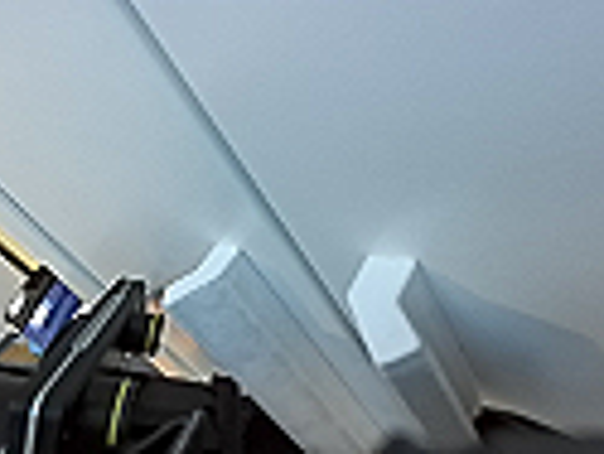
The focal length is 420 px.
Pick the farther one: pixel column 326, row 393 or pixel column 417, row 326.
pixel column 326, row 393
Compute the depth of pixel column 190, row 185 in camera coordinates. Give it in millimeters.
138
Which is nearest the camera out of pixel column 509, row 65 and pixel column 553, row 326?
pixel column 509, row 65
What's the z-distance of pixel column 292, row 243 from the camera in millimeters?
132
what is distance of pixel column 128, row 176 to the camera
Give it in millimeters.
159
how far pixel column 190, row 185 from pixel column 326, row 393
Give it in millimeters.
103
